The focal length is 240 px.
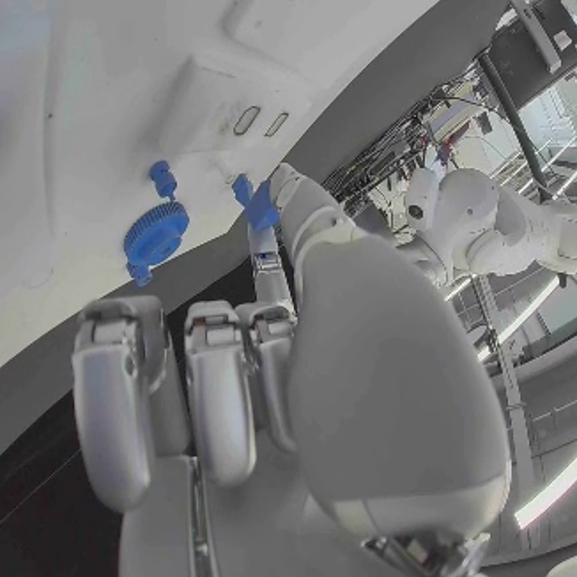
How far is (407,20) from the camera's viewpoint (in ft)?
0.436

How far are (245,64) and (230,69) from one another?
0.011 meters

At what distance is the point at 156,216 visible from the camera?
17.3 centimetres

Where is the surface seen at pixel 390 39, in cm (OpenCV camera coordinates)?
(8.5, -18.0, 15.4)

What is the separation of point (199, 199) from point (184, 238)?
0.204ft

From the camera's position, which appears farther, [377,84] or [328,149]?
[328,149]

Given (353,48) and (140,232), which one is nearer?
(353,48)

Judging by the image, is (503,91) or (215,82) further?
(503,91)

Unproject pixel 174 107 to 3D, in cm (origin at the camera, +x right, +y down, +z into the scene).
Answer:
(-6.2, -7.3, 10.3)

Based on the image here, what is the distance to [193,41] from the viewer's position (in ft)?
0.269

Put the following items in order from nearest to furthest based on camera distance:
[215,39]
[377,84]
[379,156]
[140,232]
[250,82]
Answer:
[215,39] → [250,82] → [140,232] → [377,84] → [379,156]

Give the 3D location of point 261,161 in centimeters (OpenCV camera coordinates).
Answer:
(-3.1, -10.7, 23.9)

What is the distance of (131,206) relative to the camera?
0.488 ft

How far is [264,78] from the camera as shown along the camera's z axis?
4.95 inches

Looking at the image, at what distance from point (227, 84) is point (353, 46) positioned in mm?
99

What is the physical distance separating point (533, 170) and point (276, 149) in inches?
22.26

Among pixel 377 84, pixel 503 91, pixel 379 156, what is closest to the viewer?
pixel 377 84

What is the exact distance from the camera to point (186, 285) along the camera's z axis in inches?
18.43

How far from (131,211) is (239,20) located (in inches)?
5.03

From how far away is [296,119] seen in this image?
0.191 metres

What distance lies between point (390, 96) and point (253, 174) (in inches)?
9.60

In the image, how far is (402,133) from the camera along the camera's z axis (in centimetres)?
52.4

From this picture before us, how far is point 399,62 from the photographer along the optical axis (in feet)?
0.703
